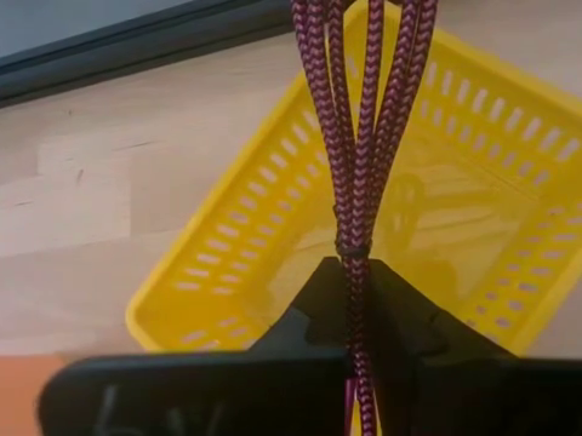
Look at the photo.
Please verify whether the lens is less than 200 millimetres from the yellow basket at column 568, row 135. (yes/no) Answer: Yes
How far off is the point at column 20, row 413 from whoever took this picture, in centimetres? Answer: Close to 23.6 centimetres.
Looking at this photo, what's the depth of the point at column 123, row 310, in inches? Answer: The point at column 123, row 310 sits about 9.0 inches away.
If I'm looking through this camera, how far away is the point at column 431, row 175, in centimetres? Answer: 18.3 centimetres.
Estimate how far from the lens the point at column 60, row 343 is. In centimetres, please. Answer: Estimated at 23.8 centimetres.
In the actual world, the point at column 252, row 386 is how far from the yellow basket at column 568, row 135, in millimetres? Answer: About 142 millimetres.
